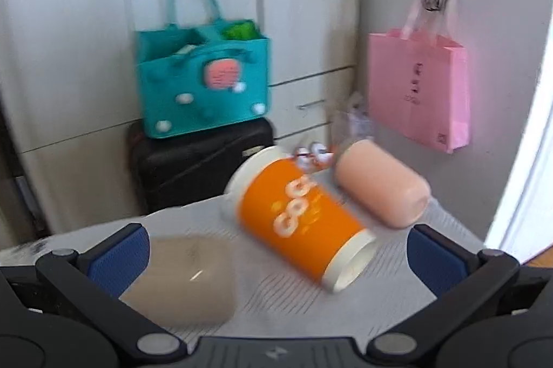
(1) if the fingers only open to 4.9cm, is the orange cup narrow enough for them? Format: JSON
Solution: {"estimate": false}
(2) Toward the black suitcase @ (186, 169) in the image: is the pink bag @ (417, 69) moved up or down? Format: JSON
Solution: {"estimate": "down"}
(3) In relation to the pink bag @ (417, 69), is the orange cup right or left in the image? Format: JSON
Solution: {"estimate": "left"}
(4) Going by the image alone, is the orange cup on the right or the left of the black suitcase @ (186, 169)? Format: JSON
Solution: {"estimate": "right"}
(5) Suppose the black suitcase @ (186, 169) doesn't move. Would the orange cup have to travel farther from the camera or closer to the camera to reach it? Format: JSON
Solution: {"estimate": "farther"}
